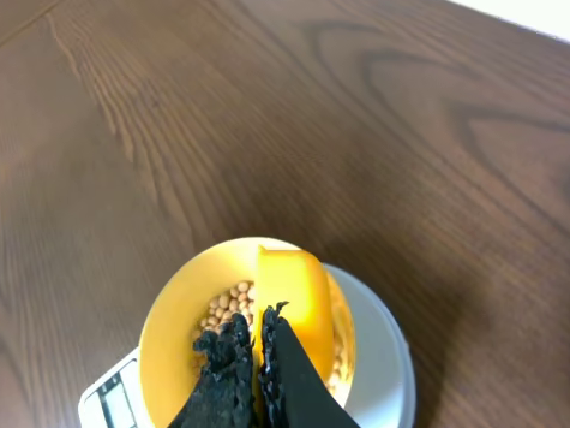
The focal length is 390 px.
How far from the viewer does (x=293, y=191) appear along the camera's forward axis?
33.7 cm

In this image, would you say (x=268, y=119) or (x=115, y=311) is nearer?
(x=115, y=311)

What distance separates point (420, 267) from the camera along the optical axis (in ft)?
0.914

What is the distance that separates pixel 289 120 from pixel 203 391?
33.6 centimetres

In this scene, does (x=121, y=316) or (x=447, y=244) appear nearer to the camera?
(x=447, y=244)

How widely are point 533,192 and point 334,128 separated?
0.522 ft

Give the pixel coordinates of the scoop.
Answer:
(294, 297)

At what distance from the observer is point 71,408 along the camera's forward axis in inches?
11.49

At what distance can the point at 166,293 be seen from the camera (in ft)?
0.742

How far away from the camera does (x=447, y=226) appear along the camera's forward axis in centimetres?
28.8

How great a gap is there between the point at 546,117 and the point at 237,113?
0.264 meters

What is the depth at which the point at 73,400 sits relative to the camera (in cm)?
29.4

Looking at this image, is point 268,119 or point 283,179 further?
point 268,119

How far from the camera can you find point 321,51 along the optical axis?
1.360 ft

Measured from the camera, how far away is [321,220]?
12.47 inches

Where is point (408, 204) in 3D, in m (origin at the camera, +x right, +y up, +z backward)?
(0.092, 0.007, -0.303)

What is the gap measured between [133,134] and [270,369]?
41.9 cm

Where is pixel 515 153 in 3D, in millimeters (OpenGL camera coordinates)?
(167, 44, -302)
